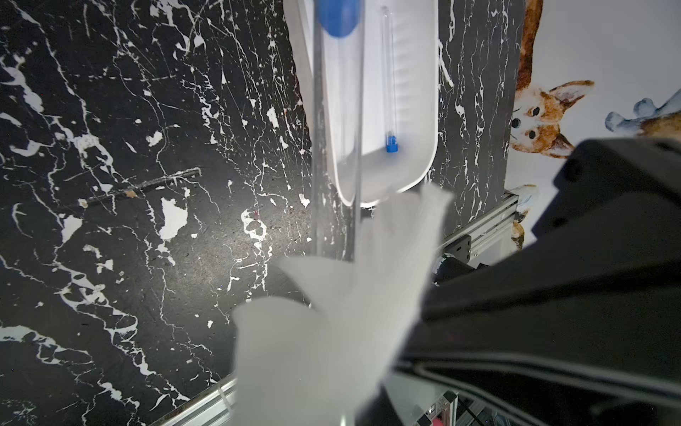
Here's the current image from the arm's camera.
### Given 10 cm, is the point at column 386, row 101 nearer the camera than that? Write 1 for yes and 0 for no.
0

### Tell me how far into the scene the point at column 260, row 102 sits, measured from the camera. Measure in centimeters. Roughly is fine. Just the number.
25

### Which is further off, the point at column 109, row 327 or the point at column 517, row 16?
point at column 517, row 16

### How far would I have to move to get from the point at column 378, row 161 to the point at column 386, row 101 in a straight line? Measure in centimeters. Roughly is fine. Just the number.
8

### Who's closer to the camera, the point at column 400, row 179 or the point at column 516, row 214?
point at column 400, row 179

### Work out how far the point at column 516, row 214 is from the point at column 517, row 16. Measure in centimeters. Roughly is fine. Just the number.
42

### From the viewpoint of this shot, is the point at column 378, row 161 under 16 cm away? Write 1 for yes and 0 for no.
0

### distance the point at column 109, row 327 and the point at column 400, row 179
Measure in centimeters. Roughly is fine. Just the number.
36

